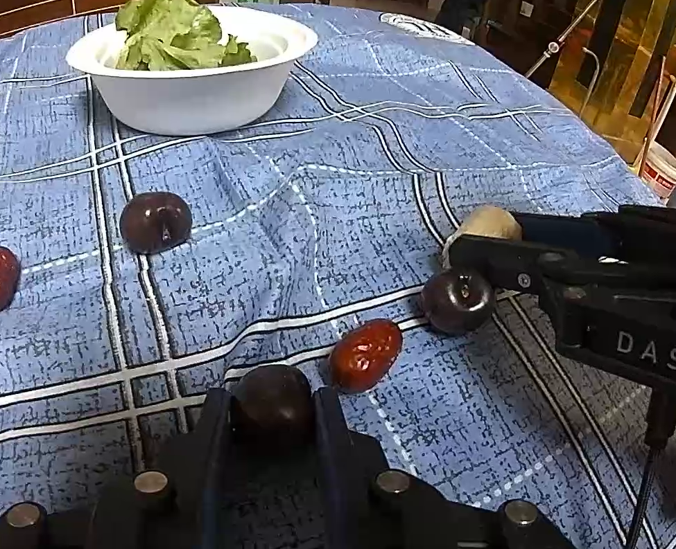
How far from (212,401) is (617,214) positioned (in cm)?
17.8

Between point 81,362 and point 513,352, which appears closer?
point 81,362

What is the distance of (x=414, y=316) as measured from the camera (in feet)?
0.540

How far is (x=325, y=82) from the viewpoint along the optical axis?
0.307m

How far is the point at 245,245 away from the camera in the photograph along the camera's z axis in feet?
0.557

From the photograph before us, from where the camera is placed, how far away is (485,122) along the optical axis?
0.298m

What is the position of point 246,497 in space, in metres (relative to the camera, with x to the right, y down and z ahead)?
(-0.024, 0.063, 0.106)

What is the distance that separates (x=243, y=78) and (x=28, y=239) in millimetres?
128

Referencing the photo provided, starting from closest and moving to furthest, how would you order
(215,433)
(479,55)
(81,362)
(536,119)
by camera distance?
(215,433), (81,362), (536,119), (479,55)

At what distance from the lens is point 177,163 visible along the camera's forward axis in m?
0.202

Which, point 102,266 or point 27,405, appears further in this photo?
point 102,266

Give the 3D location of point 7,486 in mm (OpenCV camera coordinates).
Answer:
(-94, 63, 85)

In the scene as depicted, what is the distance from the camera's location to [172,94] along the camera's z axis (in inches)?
7.30

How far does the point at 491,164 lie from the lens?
9.87 inches

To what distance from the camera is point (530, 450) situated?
5.22 inches

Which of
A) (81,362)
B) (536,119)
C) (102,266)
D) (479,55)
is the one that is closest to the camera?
(81,362)

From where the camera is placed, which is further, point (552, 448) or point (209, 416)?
point (552, 448)

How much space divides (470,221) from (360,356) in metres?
0.081

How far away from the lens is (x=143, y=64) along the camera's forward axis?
0.194 metres

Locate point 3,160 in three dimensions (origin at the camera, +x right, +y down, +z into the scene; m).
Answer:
(-0.187, -0.069, 0.183)

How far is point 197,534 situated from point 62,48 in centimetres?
41.7

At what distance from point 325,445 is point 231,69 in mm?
167

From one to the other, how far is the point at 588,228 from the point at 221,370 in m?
0.154
